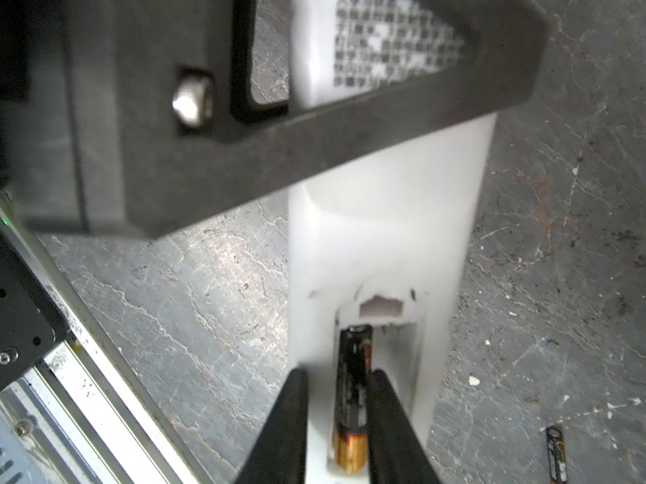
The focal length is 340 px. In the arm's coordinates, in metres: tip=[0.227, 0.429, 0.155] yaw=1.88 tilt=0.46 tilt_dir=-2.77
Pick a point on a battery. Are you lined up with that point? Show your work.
Battery: pixel (355, 353)
Where the gripper would land: (336, 382)
Error right in the image ≈ 0.006 m
Error up in the image ≈ 0.008 m
Image right, in the arm's axes = (cos(yaw), sin(yaw)) = (cos(1.88), sin(1.88)) = (-0.304, 0.953)
Image up, in the arm's axes = (-sin(yaw), cos(yaw)) = (-0.953, -0.304)
Move = error right × image right + error up × image up = 0.006 × (-0.304, 0.953) + 0.008 × (-0.953, -0.304) = (-0.009, 0.003) m
Goal = tip + move = (0.227, 0.429) + (-0.009, 0.003) = (0.218, 0.432) m
Length of the move = √((-0.009)² + 0.003²) = 0.009 m
Lined up (within 0.02 m)? 0.009 < 0.02, so yes
